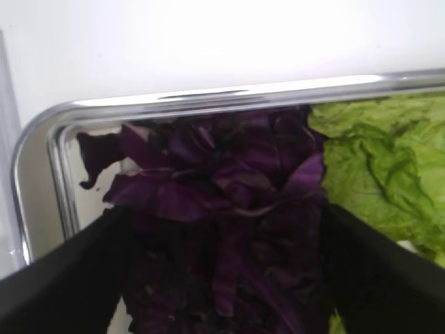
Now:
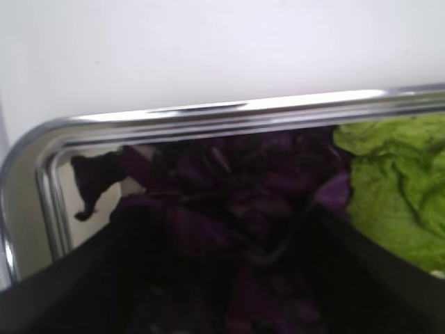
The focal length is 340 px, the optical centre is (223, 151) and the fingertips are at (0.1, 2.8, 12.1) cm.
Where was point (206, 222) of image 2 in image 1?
[194, 194]
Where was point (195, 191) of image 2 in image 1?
[184, 167]
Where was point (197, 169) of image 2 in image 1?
[187, 147]
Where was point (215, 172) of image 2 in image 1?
[202, 150]
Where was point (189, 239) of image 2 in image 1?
[179, 209]
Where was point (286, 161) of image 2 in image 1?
[265, 140]
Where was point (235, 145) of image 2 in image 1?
[219, 125]
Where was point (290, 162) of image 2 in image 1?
[268, 141]
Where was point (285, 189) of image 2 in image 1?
[265, 165]
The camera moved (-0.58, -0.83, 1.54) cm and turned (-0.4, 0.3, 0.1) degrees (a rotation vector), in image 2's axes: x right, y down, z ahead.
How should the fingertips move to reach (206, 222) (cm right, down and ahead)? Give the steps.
Same point in image 1: (194, 194)
Lens distortion: small
With the camera's turn undone = (194, 194) rotated by (0.4, -0.3, -0.1) degrees = (192, 192)
Disparity in y = 192 − 222 = -30 px
Pixels from centre = 192 − 151 = 41 px
Depth = (focal length × move down − pixels from centre × move ahead) ÷ disparity = (340 × (-0.83) − 41 × 1.54) ÷ (-30) = (-282.2 − 63.14) ÷ (-30) = -345.34 ÷ (-30) = 11.5 cm
Right of the camera = (x − centre x) × depth ÷ focal length = (206 − 223) × 11.5 ÷ 340 = -0.6 cm
Down from the camera = (y − centre y) × depth ÷ focal length = (222 − 151) × 11.5 ÷ 340 = 2.4 cm
From the fingertips = (right, down, depth) − fingertips = (-0.6, 2.4, 11.5) − (0.1, 2.8, 12.1) = (-0.7, -0.4, -0.6) cm
Would closing now pinch that exact spot? yes
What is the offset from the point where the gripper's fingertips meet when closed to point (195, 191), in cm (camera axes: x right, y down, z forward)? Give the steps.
Same point in image 1: (184, 167)
Lens distortion: small
With the camera's turn undone = (184, 167) rotated by (0.4, -0.3, -0.1) degrees = (182, 165)
Disparity in y = 165 − 191 = -26 px
Pixels from centre = 165 − 151 = 14 px
Depth = (focal length × move down − pixels from centre × move ahead) ÷ disparity = (340 × (-0.83) − 14 × 1.54) ÷ (-26) = (-282.2 − 21.56) ÷ (-26) = -303.76 ÷ (-26) = 11.7 cm
Right of the camera = (x − centre x) × depth ÷ focal length = (195 − 223) × 11.7 ÷ 340 = -1.0 cm
Down from the camera = (y − centre y) × depth ÷ focal length = (191 − 151) × 11.7 ÷ 340 = 1.4 cm
From the fingertips = (right, down, depth) − fingertips = (-1.0, 1.4, 11.7) − (0.1, 2.8, 12.1) = (-1.1, -1.4, -0.4) cm
Would closing now pinch that exact spot? maybe
